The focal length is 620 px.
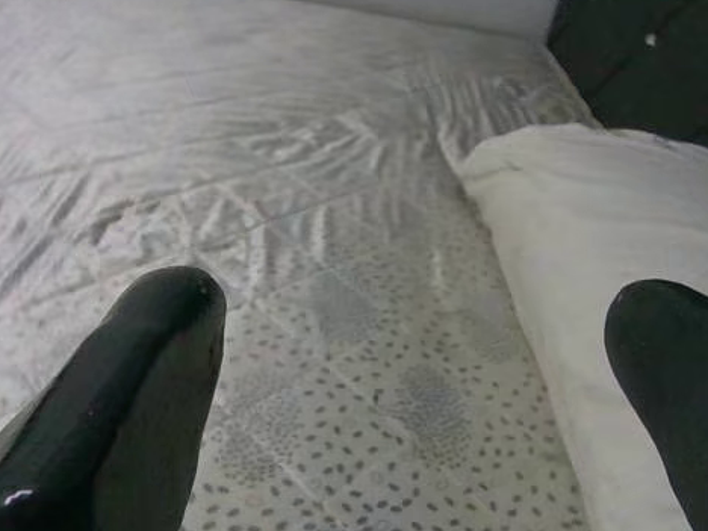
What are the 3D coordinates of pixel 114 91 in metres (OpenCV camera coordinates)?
(-0.330, -0.240, 0.865)

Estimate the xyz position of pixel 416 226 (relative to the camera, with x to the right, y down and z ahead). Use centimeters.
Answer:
(7.7, -4.7, 73.9)

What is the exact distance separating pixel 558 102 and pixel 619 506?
0.885 meters

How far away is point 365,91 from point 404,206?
327 millimetres

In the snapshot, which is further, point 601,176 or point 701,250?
point 601,176

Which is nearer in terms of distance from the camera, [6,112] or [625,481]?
[625,481]

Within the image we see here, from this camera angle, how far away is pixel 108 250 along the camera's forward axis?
61.0cm

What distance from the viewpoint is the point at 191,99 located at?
88.7 cm

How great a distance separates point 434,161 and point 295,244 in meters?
0.298

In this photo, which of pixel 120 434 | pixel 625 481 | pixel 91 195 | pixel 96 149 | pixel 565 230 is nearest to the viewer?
pixel 120 434

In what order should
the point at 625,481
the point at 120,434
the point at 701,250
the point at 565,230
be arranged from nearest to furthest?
the point at 120,434, the point at 625,481, the point at 701,250, the point at 565,230

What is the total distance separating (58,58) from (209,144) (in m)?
0.308

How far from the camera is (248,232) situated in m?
0.670

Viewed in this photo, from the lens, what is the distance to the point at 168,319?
0.269ft

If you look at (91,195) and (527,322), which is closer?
(527,322)

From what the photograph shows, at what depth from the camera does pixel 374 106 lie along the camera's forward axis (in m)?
0.977

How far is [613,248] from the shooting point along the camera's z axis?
51.8cm

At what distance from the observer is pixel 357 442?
0.481 metres

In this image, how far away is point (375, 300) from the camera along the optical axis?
620 mm

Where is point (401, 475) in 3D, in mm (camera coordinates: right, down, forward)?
(37, 160, 464)

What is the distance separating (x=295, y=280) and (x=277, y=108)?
387 mm

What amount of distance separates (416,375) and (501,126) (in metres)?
0.586

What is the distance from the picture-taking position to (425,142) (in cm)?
91.2
